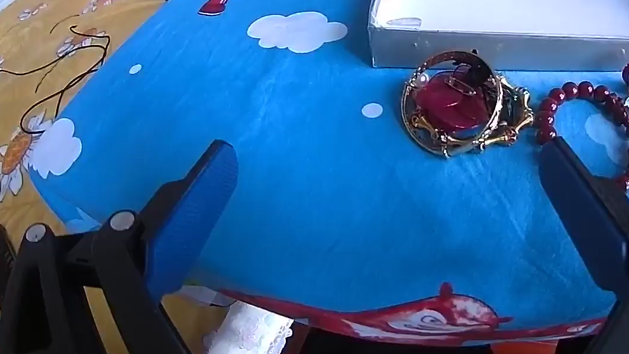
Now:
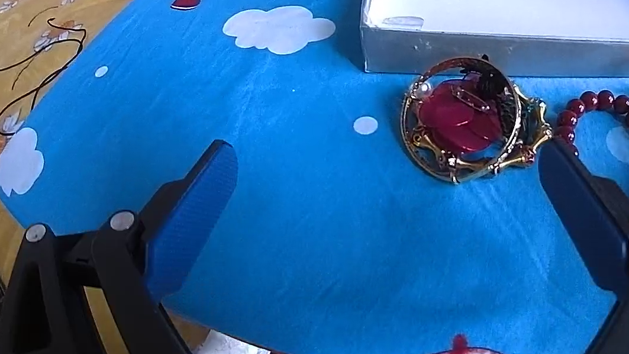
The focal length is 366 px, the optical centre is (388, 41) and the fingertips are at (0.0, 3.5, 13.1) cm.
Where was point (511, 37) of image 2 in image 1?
[498, 34]
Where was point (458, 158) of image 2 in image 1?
[449, 135]
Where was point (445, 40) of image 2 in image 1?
[440, 38]
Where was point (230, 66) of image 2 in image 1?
[254, 64]
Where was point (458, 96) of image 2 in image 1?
[450, 84]
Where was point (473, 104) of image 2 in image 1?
[462, 90]
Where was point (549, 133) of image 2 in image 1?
[531, 117]
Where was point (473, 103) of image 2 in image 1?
[462, 90]
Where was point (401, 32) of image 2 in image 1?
[402, 31]
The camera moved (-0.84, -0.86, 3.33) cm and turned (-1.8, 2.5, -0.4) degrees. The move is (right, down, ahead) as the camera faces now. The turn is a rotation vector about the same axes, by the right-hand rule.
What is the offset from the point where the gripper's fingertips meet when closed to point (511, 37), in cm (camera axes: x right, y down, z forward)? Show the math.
Match in image 1: (498, 34)
Lens distortion: small
Without the rotation = (498, 34) rotated by (1.8, -2.5, 0.4) degrees = (481, 23)
Disparity in x = 481 - 511 = -30 px
Pixels from centre = 481 - 388 = 93 px
Depth = (focal length · move right - pixels from centre · move ahead) / disparity = (366 · (-0.84) - 93 · 3.33) / (-30) = (-307.44 - 309.69) / (-30) = -617.13 / (-30) = 20.6 cm
Right of the camera ≈ 7.2 cm
Down from the camera ≈ -0.2 cm
Offset = (right, down, depth) - fingertips = (7.2, -0.2, 20.6) - (0.0, 3.5, 13.1) = (7.2, -3.7, 7.5) cm
Is that point where the fingertips would close? no
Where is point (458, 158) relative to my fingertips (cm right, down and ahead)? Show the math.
Match in image 1: (449, 135)
Lens distortion: small
Without the rotation = (449, 135) rotated by (1.8, -2.5, 0.4) degrees = (432, 123)
Disparity in y = 123 - 158 = -35 px
Pixels from centre = 123 - 41 = 82 px
Depth = (focal length · move down - pixels from centre · move ahead) / disparity = (366 · (-0.86) - 82 · 3.33) / (-35) = (-314.76 - 273.06) / (-35) = -587.82 / (-35) = 16.8 cm
Right of the camera ≈ 3.4 cm
Down from the camera ≈ 5.6 cm
Offset = (right, down, depth) - fingertips = (3.4, 5.6, 16.8) - (0.0, 3.5, 13.1) = (3.4, 2.1, 3.7) cm
Is that point where the fingertips would close? no
